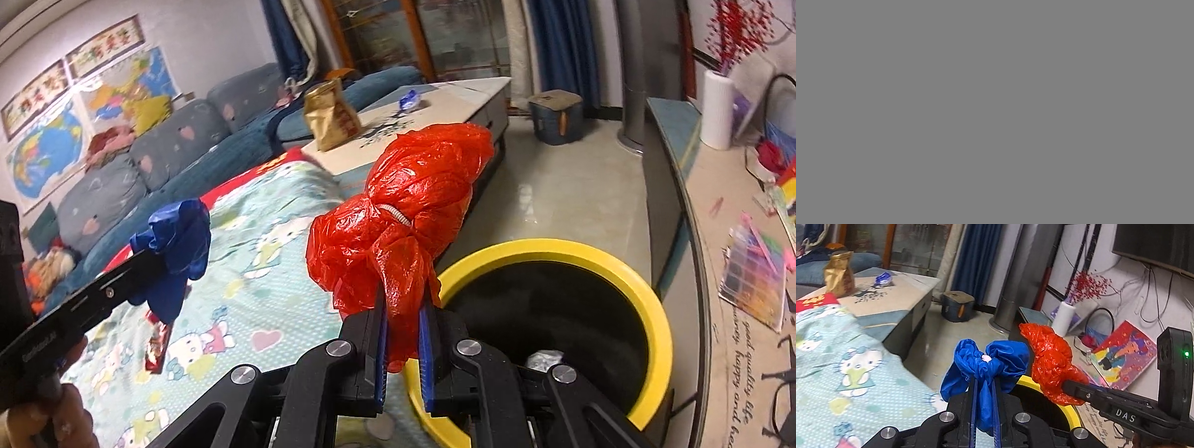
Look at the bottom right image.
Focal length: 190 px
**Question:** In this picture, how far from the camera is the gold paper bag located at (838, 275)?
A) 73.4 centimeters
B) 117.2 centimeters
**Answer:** A) 73.4 centimeters

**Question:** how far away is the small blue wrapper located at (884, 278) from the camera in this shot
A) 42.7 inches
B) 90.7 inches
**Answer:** A) 42.7 inches

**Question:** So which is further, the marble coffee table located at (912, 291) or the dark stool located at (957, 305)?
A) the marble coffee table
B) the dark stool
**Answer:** B) the dark stool

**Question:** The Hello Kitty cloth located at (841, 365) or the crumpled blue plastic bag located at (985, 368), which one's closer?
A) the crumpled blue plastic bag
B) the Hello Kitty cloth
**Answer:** A) the crumpled blue plastic bag

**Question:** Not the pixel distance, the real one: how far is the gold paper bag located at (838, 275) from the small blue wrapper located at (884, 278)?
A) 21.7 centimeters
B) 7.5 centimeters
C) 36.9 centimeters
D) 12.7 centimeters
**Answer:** C) 36.9 centimeters

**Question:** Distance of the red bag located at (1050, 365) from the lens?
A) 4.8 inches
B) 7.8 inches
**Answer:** B) 7.8 inches

